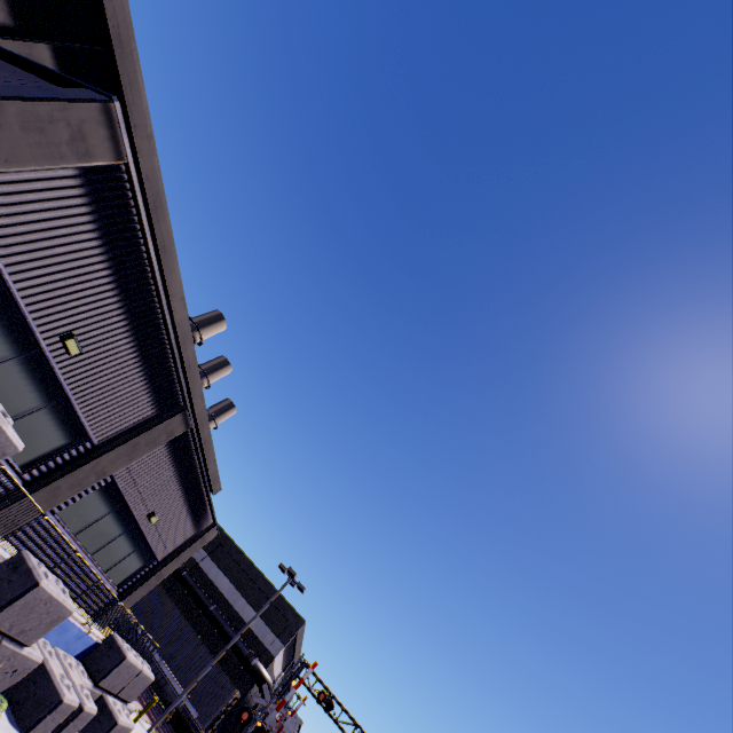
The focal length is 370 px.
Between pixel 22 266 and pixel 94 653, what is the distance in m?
12.1

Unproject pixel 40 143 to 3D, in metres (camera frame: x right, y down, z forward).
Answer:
(-5.30, -3.62, 5.96)

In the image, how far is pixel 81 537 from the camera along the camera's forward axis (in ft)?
37.4

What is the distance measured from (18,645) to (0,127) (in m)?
10.1

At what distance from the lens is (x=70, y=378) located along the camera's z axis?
8477mm

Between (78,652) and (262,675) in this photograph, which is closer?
(78,652)

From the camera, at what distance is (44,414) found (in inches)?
337

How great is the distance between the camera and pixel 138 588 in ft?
47.8

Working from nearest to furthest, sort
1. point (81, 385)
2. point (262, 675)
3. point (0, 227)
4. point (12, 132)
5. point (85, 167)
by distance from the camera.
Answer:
1. point (12, 132)
2. point (0, 227)
3. point (85, 167)
4. point (81, 385)
5. point (262, 675)

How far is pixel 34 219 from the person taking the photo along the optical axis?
21.5ft

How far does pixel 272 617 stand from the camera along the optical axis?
108 feet

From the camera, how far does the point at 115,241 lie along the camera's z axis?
304 inches

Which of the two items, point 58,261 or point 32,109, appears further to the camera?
point 58,261

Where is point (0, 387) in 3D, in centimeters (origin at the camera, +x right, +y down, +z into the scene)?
(-758, 44, 759)

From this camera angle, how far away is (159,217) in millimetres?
15234

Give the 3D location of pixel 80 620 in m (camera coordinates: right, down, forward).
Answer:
(-8.88, 7.88, 11.38)

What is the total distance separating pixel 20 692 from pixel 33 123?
11903 millimetres

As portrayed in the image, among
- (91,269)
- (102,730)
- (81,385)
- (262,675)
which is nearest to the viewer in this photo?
(91,269)

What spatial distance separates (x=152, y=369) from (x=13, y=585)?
17.2ft

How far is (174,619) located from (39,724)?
23.9m

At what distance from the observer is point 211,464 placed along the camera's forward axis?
2695 cm

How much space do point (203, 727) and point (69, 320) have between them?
29.5 meters

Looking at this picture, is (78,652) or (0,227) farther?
(78,652)
